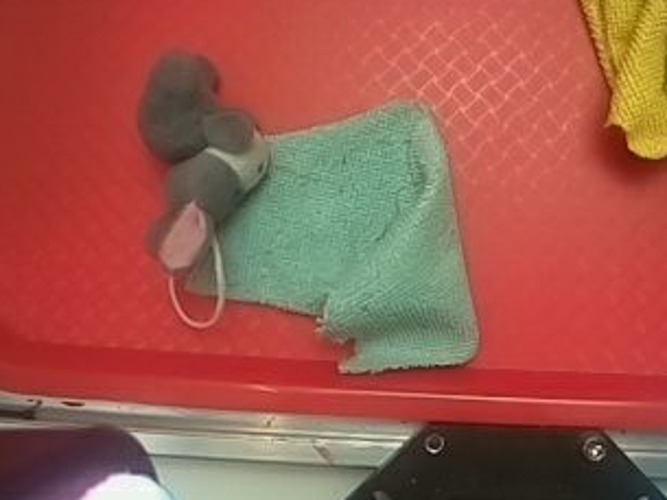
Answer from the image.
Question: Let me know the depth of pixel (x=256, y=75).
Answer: about 29.9 cm

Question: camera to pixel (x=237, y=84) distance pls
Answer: about 30.0 cm

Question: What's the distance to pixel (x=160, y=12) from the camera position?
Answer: about 30.5 cm

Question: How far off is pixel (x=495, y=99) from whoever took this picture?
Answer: about 28.7 cm

